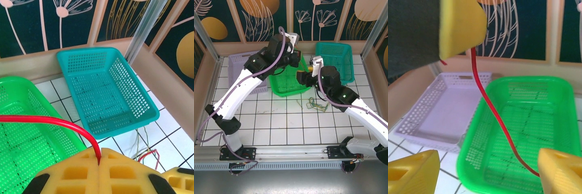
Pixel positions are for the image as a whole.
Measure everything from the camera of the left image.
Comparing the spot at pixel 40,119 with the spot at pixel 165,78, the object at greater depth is the spot at pixel 165,78.
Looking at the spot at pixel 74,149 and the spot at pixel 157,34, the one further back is the spot at pixel 157,34.
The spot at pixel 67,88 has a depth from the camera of 62.1 cm.
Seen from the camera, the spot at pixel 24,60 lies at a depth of 53.6 cm.
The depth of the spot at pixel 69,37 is 56.0 cm.
